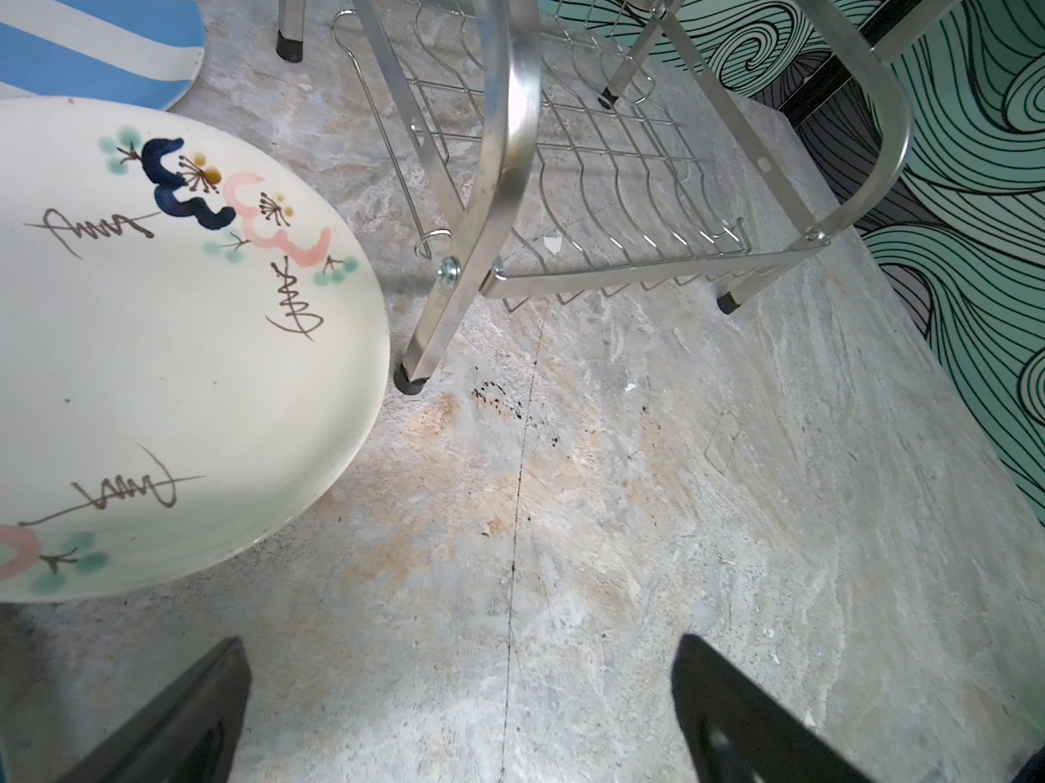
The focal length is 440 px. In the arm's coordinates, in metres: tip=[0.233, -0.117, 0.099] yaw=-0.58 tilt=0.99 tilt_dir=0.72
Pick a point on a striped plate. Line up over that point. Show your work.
Striped plate: at (14, 47)
Going straight down, the gripper lands at: (365, 650)
Error right in the picture ~ -0.190 m
Error up in the picture ~ 0.239 m
Picture right, in the arm's axes = (cos(yaw), sin(yaw)) = (cos(-0.58), sin(-0.58)) = (0.836, -0.548)
Picture up, in the arm's axes = (-sin(yaw), cos(yaw)) = (0.548, 0.836)
Move = error right * picture right + error up * picture up = -0.190 * (0.836, -0.548) + 0.239 * (0.548, 0.836) = (-0.028, 0.304) m
Goal = tip + move = (0.233, -0.117) + (-0.028, 0.304) = (0.205, 0.187) m
Length of the move = sqrt((-0.028)**2 + 0.304**2) = 0.305 m
Lined up already (within 0.02 m)? 0.305 >= 0.02, so no
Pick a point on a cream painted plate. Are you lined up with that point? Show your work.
Cream painted plate: at (79, 353)
Going straight down, the gripper lands at: (365, 650)
Error right in the picture ~ -0.120 m
Error up in the picture ~ 0.096 m
Picture right, in the arm's axes = (cos(yaw), sin(yaw)) = (cos(-0.58), sin(-0.58)) = (0.836, -0.548)
Picture up, in the arm's axes = (-sin(yaw), cos(yaw)) = (0.548, 0.836)
Move = error right * picture right + error up * picture up = -0.120 * (0.836, -0.548) + 0.096 * (0.548, 0.836) = (-0.048, 0.146) m
Goal = tip + move = (0.233, -0.117) + (-0.048, 0.146) = (0.185, 0.029) m
Length of the move = sqrt((-0.048)**2 + 0.146**2) = 0.154 m
Lined up (within 0.02 m)? 0.154 >= 0.02, so no
